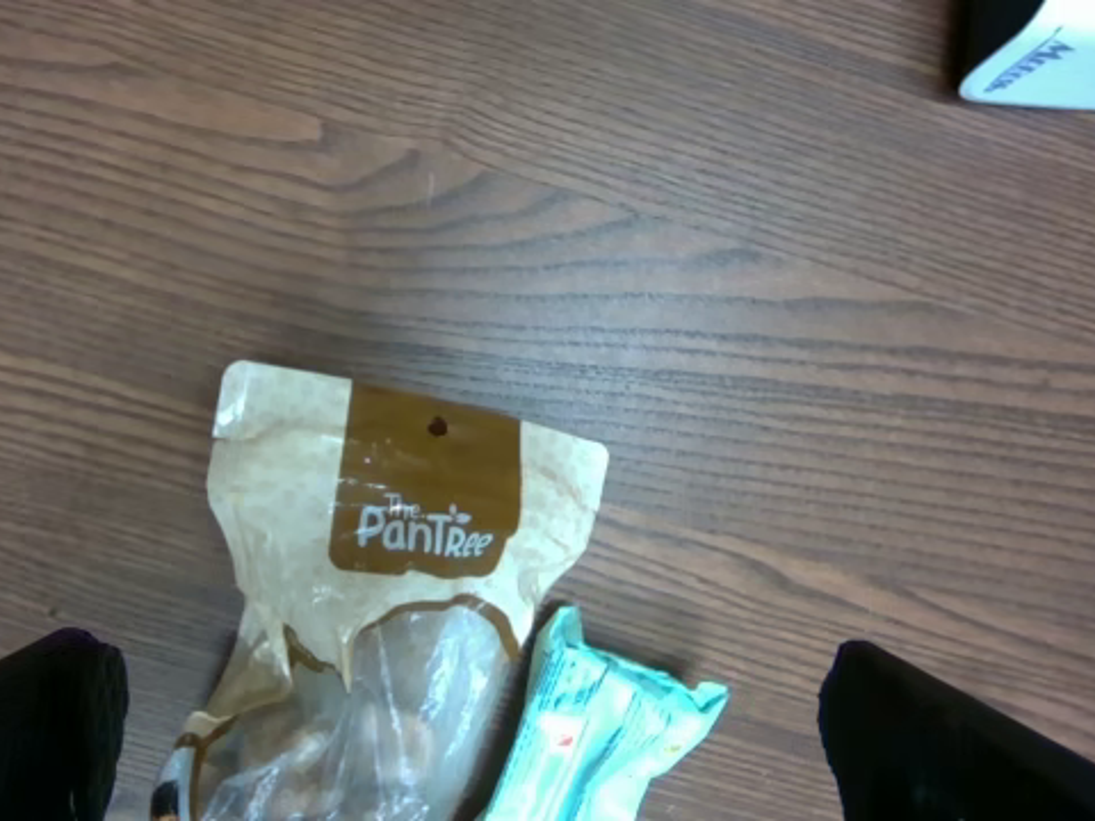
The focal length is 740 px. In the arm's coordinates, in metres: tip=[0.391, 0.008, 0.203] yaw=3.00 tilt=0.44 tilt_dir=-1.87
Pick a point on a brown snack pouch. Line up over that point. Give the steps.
Brown snack pouch: pixel (404, 502)
Where the gripper would land: (427, 502)
Offset right in the picture ≈ -0.008 m
Offset up in the picture ≈ 0.000 m
Picture right, in the arm's axes = (cos(yaw), sin(yaw)) = (cos(3.00), sin(3.00)) = (-0.990, 0.141)
Picture up, in the arm's axes = (-sin(yaw), cos(yaw)) = (-0.141, -0.990)
Move = offset right × picture right + offset up × picture up = -0.008 × (-0.990, 0.141) + 0.000 × (-0.141, -0.990) = (0.008, -0.001) m
Target = tip + move = (0.391, 0.008) + (0.008, -0.001) = (0.399, 0.007) m
Distance to move = √(0.008² + (-0.001)²) = 0.008 m
Lined up already (within 0.02 m)? 0.008 < 0.02, so yes
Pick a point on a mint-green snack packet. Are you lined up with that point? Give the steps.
Mint-green snack packet: pixel (612, 721)
Where the gripper would land: (427, 502)
Offset right in the picture ≈ 0.070 m
Offset up in the picture ≈ -0.084 m
Picture right, in the arm's axes = (cos(yaw), sin(yaw)) = (cos(3.00), sin(3.00)) = (-0.990, 0.141)
Picture up, in the arm's axes = (-sin(yaw), cos(yaw)) = (-0.141, -0.990)
Move = offset right × picture right + offset up × picture up = 0.070 × (-0.990, 0.141) + (-0.084) × (-0.141, -0.990) = (-0.057, 0.093) m
Target = tip + move = (0.391, 0.008) + (-0.057, 0.093) = (0.334, 0.101) m
Distance to move = √((-0.057)² + 0.093²) = 0.109 m
Lined up (within 0.02 m)? 0.109 ≥ 0.02, so no
